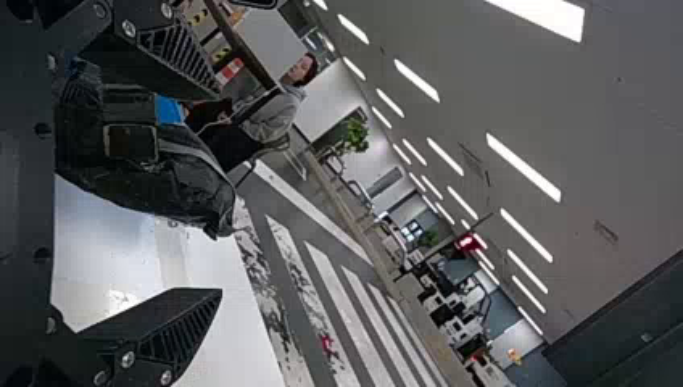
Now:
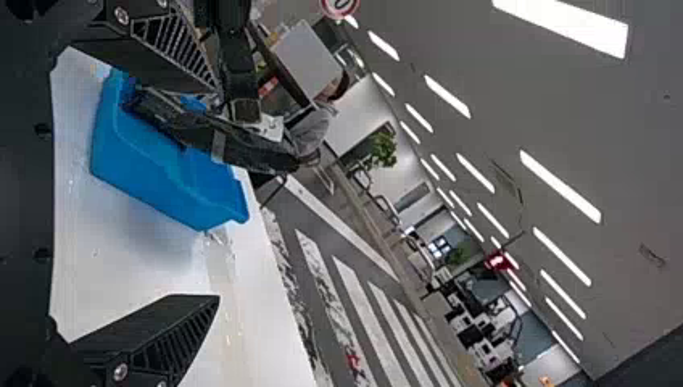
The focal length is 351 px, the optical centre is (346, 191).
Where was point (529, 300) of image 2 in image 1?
[497, 279]
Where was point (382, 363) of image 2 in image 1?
[356, 344]
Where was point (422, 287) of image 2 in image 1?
[395, 270]
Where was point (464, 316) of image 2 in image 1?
[436, 296]
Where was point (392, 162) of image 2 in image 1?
[364, 147]
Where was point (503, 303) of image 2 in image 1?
[473, 283]
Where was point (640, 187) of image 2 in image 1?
[596, 167]
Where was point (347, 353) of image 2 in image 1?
[320, 336]
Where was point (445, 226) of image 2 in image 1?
[417, 210]
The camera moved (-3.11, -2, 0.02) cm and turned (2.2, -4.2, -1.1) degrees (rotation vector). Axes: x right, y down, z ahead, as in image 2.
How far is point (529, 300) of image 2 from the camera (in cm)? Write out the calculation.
Match in image 1: (497, 279)
Lens distortion: small
Corrected for the turn = (497, 279) rotated by (-2.2, 4.2, 1.1) degrees = (528, 300)
Shift in x = 528 - 529 = -1 px, too small to triangulate
Estimated depth: about 786.0 cm
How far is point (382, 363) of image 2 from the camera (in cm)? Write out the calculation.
Match in image 1: (356, 344)
Lens distortion: small
Corrected for the turn = (356, 344) rotated by (-2.2, 4.2, 1.1) degrees = (379, 361)
Shift in x = 379 - 382 = -3 px, too small to triangulate
Estimated depth: about 318.9 cm
